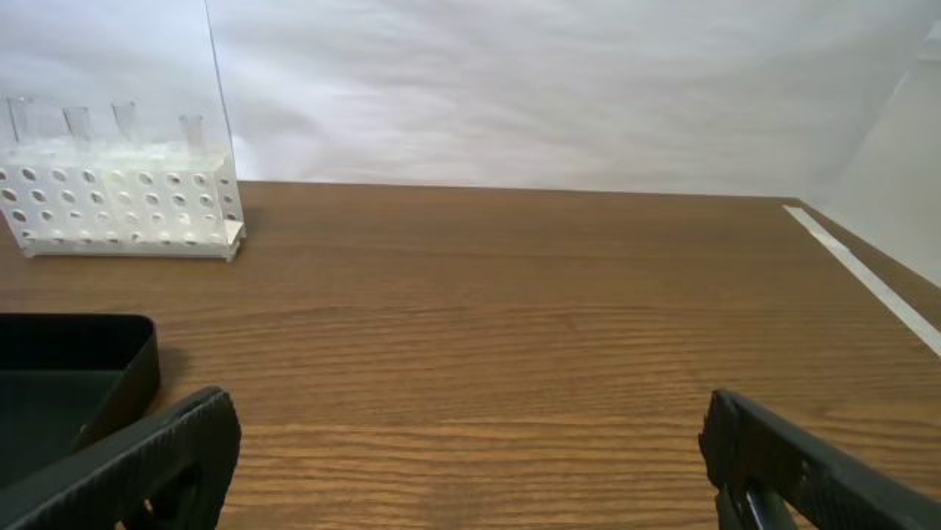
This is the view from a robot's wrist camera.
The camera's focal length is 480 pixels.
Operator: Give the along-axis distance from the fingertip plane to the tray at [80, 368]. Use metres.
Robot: 0.14 m
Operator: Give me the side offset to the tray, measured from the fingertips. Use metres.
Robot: Left: 0.27 m
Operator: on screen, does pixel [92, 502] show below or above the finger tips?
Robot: Below
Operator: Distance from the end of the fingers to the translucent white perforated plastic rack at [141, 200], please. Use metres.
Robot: 0.43 m
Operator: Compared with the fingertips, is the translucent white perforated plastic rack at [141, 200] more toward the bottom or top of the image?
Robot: Top
